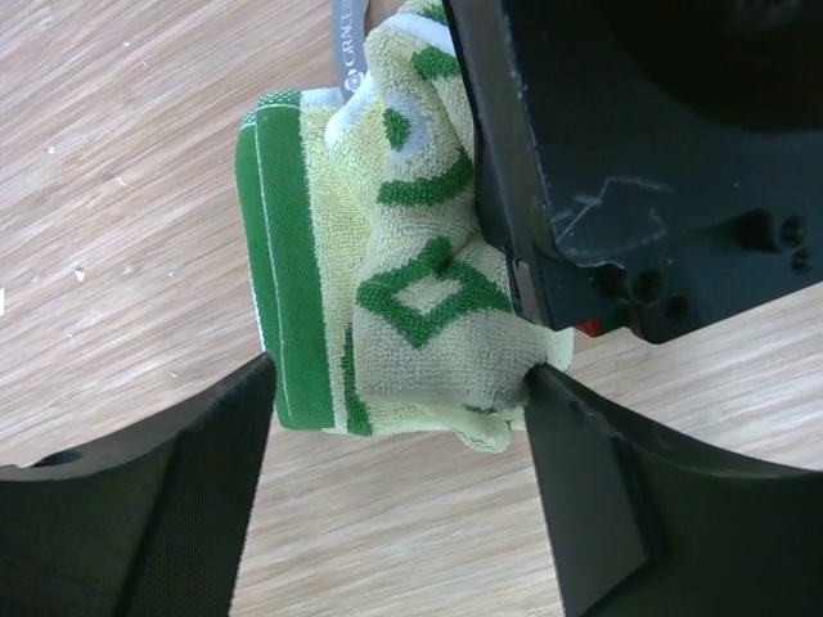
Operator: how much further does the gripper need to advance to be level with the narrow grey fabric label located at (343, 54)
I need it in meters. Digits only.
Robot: 0.106
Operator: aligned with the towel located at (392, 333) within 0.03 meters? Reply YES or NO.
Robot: YES
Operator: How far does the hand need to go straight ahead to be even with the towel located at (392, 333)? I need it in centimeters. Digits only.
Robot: 0.5
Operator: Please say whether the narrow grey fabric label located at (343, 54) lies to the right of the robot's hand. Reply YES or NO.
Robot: NO
